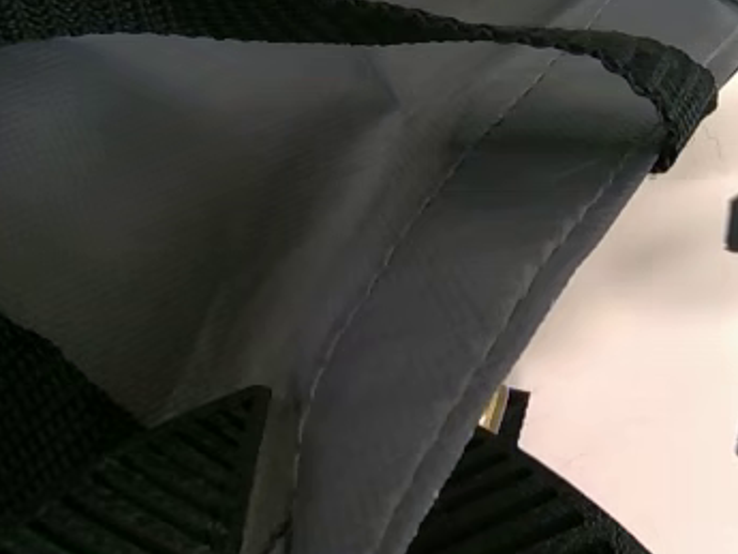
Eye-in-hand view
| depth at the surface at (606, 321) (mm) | 394 |
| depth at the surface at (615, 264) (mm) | 406 |
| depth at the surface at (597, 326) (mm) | 391 |
